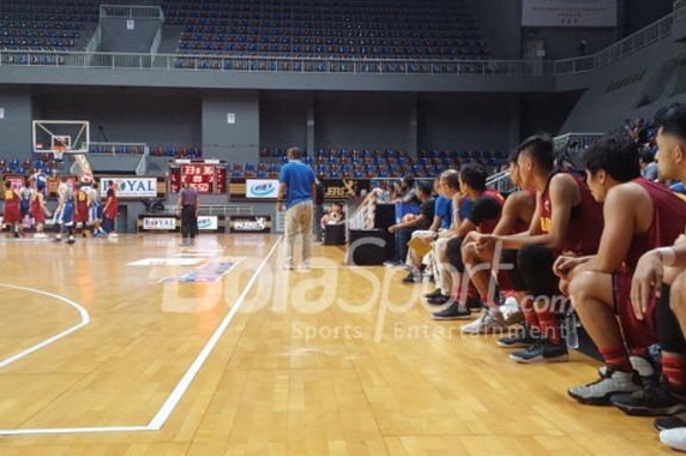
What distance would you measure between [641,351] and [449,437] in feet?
3.36

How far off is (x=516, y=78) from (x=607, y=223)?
2243 cm

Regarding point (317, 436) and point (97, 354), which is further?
point (97, 354)

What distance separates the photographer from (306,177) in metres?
9.18

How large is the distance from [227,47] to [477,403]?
25624mm

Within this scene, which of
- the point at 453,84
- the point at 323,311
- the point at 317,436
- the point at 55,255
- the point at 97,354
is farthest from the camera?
the point at 453,84

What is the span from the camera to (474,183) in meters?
5.16

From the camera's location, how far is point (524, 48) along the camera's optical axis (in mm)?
24579

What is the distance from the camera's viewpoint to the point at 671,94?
17696mm

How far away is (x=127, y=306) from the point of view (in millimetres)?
5988

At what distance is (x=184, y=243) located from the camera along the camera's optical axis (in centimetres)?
1517

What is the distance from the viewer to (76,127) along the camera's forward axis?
24.8 m

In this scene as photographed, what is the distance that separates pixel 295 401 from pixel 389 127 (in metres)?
24.4

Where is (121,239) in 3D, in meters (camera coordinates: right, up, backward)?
(-5.67, -0.29, -17.78)

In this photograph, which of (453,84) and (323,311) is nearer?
(323,311)

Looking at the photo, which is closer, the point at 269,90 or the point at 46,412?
the point at 46,412

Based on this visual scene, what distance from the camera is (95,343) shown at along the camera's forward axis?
4344mm

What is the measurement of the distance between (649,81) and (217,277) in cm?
1538

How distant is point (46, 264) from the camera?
1012 cm

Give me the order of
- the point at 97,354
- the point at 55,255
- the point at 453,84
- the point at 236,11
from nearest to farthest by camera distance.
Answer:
1. the point at 97,354
2. the point at 55,255
3. the point at 453,84
4. the point at 236,11

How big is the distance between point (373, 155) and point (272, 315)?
20.9 meters

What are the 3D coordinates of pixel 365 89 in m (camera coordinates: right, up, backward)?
(0.79, 4.93, -24.32)

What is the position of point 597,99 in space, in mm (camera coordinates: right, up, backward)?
(8348, 4222, -22217)
